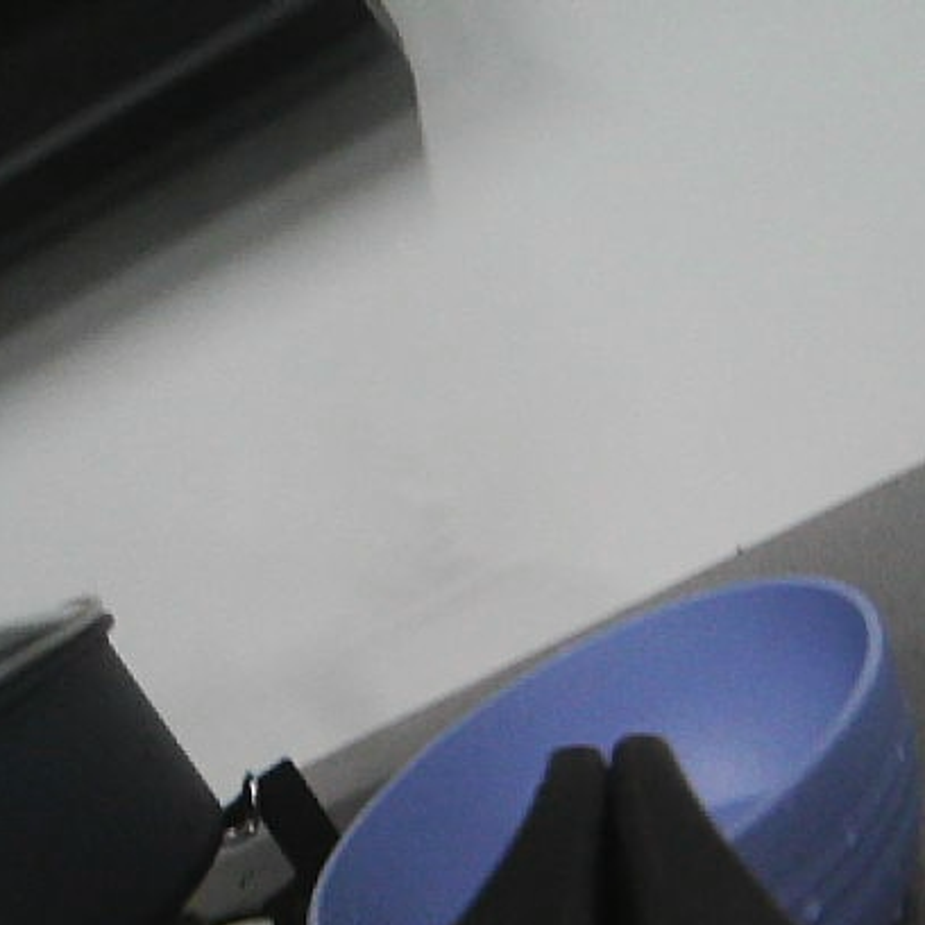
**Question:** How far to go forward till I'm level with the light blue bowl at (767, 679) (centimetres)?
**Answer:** Something like 18 cm.

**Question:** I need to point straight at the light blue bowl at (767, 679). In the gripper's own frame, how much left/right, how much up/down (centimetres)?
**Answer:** Go 4 cm to the right and 8 cm down.

